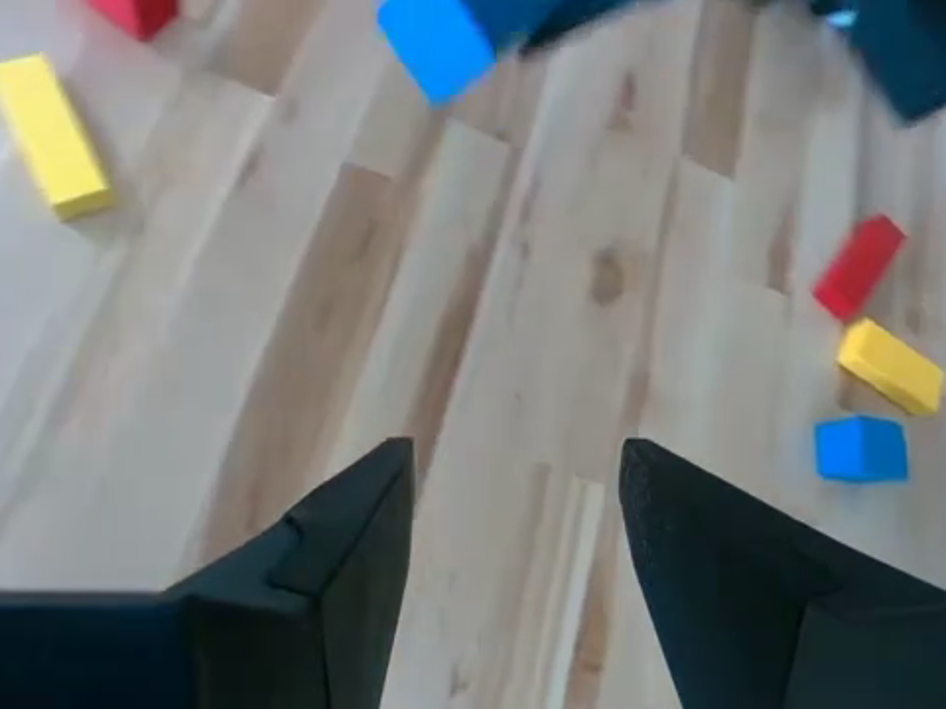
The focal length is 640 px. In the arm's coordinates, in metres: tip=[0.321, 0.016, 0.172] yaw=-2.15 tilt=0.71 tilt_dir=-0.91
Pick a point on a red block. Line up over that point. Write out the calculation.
Red block: at (856, 268)
Going straight down, the gripper lands at: (382, 531)
Gap right in the image ≈ 0.286 m
Gap up in the image ≈ 0.158 m
Image right, in the arm's axes = (cos(yaw), sin(yaw)) = (cos(-2.15), sin(-2.15)) = (-0.547, -0.837)
Image up, in the arm's axes = (-sin(yaw), cos(yaw)) = (0.837, -0.547)
Move = gap right × image right + gap up × image up = 0.286 × (-0.547, -0.837) + 0.158 × (0.837, -0.547) = (-0.024, -0.326) m
Target = tip + move = (0.321, 0.016) + (-0.024, -0.326) = (0.297, -0.310) m
Length of the move = √((-0.024)² + (-0.326)²) = 0.327 m
Lined up already (within 0.02 m)? 0.327 ≥ 0.02, so no
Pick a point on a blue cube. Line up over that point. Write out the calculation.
Blue cube: at (862, 444)
Going straight down, the gripper lands at: (382, 531)
Gap right in the image ≈ 0.246 m
Gap up in the image ≈ 0.044 m
Image right, in the arm's axes = (cos(yaw), sin(yaw)) = (cos(-2.15), sin(-2.15)) = (-0.547, -0.837)
Image up, in the arm's axes = (-sin(yaw), cos(yaw)) = (0.837, -0.547)
Move = gap right × image right + gap up × image up = 0.246 × (-0.547, -0.837) + 0.044 × (0.837, -0.547) = (-0.098, -0.230) m
Target = tip + move = (0.321, 0.016) + (-0.098, -0.230) = (0.223, -0.214) m
Length of the move = √((-0.098)² + (-0.230)²) = 0.250 m
Lined up already (within 0.02 m)? 0.250 ≥ 0.02, so no
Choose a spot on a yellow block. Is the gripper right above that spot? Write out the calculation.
Yellow block: at (42, 119)
Going straight down, the gripper lands at: (382, 531)
Gap right in the image ≈ -0.160 m
Gap up in the image ≈ 0.171 m
Image right, in the arm's axes = (cos(yaw), sin(yaw)) = (cos(-2.15), sin(-2.15)) = (-0.547, -0.837)
Image up, in the arm's axes = (-sin(yaw), cos(yaw)) = (0.837, -0.547)
Move = gap right × image right + gap up × image up = -0.160 × (-0.547, -0.837) + 0.171 × (0.837, -0.547) = (0.231, 0.040) m
Target = tip + move = (0.321, 0.016) + (0.231, 0.040) = (0.552, 0.056) m
Length of the move = √(0.231² + 0.040²) = 0.234 m
Lined up (within 0.02 m)? 0.234 ≥ 0.02, so no
